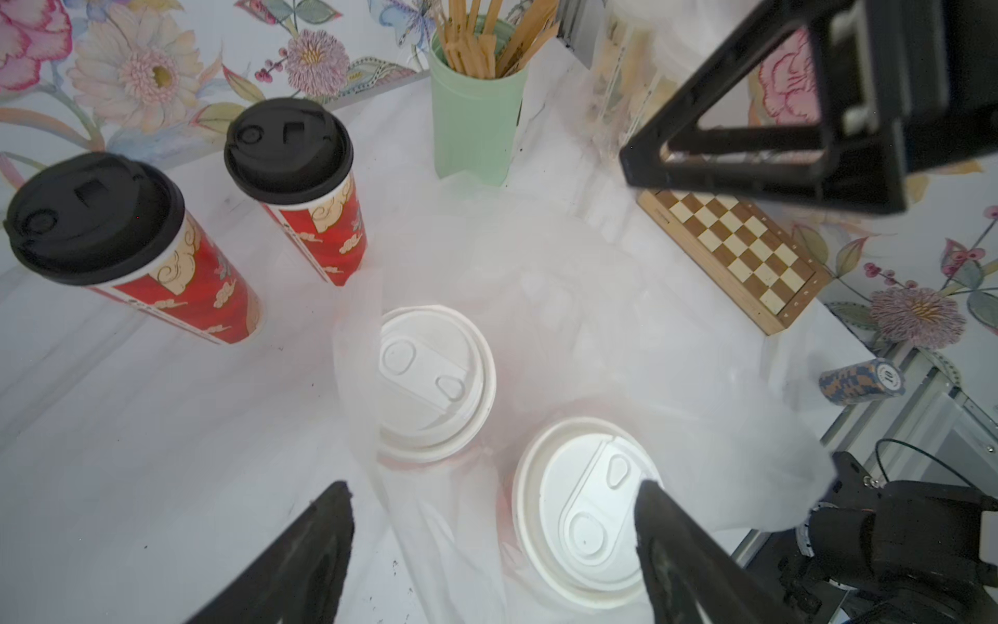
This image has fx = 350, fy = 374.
The white-lidded cup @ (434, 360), compared to the wooden chessboard @ (764, 269), appears on the left side in the image.
toward the white-lidded cup, the camera-relative depth direction for the wooden chessboard @ (764, 269): closer
